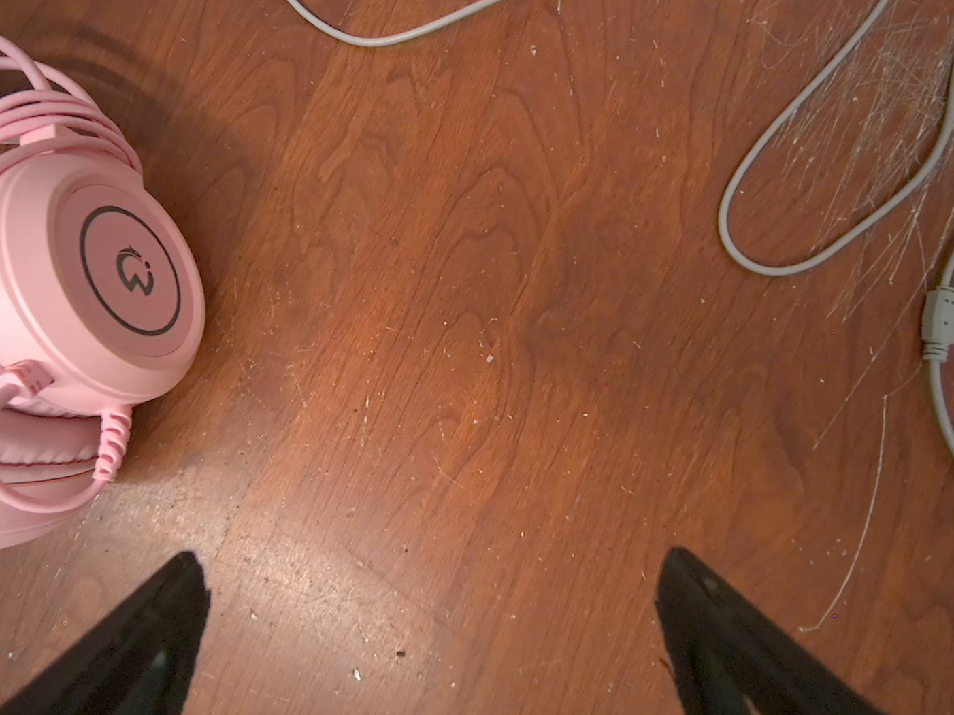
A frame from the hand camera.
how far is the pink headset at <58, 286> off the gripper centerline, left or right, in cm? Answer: 12.0 centimeters left
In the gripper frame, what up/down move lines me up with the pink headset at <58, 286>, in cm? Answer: 2.7 centimeters up
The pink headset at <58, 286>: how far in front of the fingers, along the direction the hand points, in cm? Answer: 8.0 centimeters
